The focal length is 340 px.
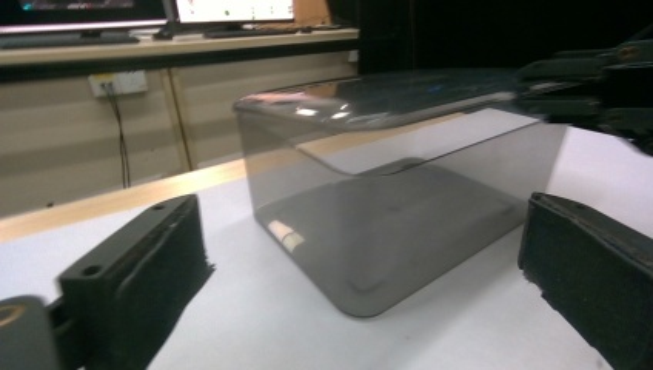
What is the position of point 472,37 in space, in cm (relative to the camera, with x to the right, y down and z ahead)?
(54.3, -55.3, 124.4)

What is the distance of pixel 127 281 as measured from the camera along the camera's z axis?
5.9 centimetres

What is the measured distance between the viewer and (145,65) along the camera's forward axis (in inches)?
35.60

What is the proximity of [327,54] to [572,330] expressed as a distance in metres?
1.658

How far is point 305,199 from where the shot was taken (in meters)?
0.203

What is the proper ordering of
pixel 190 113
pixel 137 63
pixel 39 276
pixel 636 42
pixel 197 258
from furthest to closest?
pixel 190 113, pixel 137 63, pixel 39 276, pixel 636 42, pixel 197 258

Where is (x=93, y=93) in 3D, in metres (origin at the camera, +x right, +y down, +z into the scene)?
(-0.804, -0.317, 1.139)

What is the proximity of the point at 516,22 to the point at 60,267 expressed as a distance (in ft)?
4.389

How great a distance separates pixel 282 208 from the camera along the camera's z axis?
9.38 inches

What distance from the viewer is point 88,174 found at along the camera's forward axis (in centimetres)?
122.9

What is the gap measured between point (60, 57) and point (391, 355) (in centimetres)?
102.4

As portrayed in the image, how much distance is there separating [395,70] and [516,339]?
4.569 feet

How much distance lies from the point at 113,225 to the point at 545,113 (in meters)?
0.342

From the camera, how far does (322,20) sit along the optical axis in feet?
6.253

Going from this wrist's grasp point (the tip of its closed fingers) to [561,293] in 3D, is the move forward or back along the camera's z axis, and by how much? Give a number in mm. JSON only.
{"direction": "back", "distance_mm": 35}

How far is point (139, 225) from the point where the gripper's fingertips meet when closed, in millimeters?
65

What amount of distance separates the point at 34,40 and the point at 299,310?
5.434 ft

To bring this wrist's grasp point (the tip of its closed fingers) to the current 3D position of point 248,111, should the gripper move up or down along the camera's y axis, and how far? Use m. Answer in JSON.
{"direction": "up", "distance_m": 0.060}

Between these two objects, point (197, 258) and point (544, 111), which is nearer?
point (197, 258)

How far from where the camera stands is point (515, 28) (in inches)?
43.92

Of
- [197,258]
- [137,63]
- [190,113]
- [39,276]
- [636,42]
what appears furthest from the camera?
[190,113]

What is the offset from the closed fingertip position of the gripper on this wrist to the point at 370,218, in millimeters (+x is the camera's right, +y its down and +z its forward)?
(12, 9, 56)

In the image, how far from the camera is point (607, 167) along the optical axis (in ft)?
1.263

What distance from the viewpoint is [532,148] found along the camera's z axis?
23.8 centimetres

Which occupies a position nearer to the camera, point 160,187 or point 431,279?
point 431,279

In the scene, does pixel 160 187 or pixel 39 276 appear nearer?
pixel 39 276

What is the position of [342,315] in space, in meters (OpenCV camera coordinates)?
(0.010, 0.081, 0.208)
